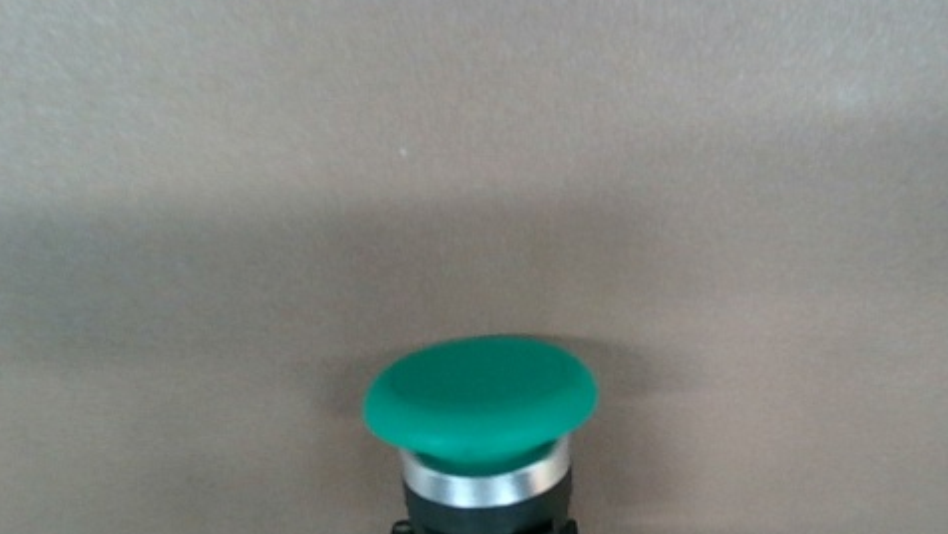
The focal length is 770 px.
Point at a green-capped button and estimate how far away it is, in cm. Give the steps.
Location: (476, 405)
Edges: (365, 404), (594, 404)
Span in the image = 594 - 365 = 229 px
True span ~ 3.8 cm
Distance = focal length * true span / span in the image = 770 * 3.8 / 229 = 12.8 cm
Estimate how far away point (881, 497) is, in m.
0.15
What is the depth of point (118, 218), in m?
0.14
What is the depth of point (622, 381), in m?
0.15
